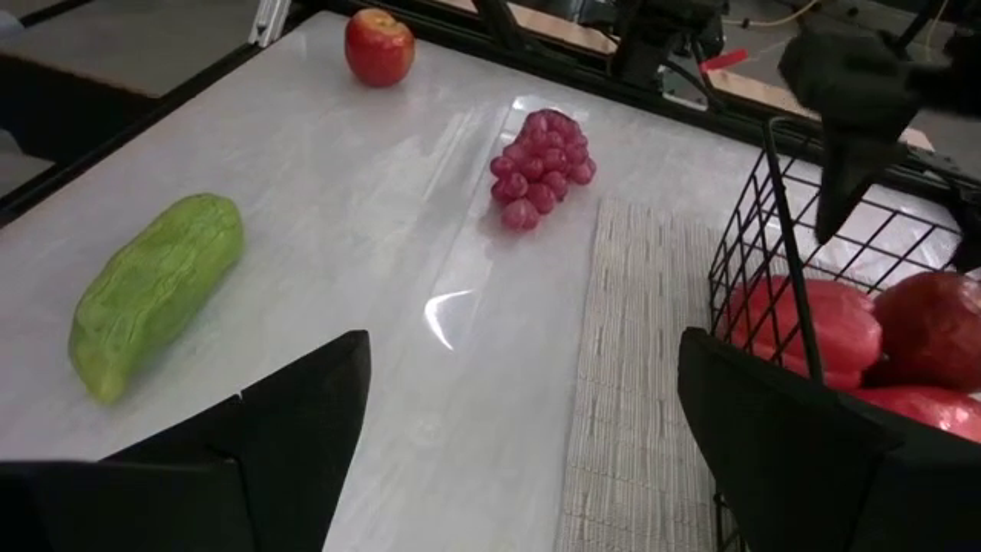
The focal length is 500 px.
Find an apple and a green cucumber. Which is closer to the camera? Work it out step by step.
Apple: at (379, 40), depth ≈ 43.4 cm
Green cucumber: at (150, 289), depth ≈ 24.5 cm
Comparison: 24.5 < 43.4
Answer: green cucumber
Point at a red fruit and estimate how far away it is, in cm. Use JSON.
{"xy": [928, 308], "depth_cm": 29.0}
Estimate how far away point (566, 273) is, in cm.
35.9
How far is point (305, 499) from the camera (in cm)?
7.6
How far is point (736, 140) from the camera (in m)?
0.543
